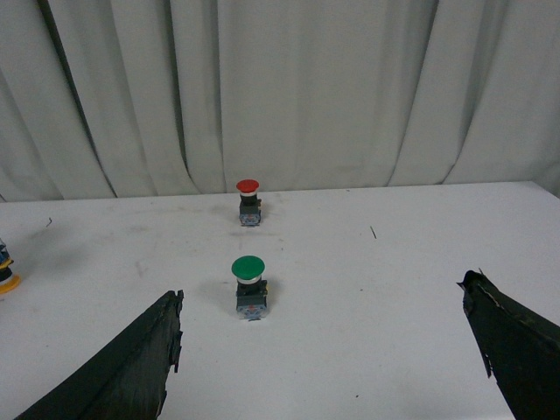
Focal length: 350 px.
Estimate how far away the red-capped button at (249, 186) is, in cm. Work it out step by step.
True size ≈ 3.6 cm
Opposite edges: (236, 186), (258, 186)
Size in pixels = 258 - 236 = 22 px
Distance from the camera = focal length × true size / size in pixels = 350 × 3.6 / 22 = 57.3 cm
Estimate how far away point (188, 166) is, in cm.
66.3
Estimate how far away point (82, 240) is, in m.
0.59
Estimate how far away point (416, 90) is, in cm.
58.4
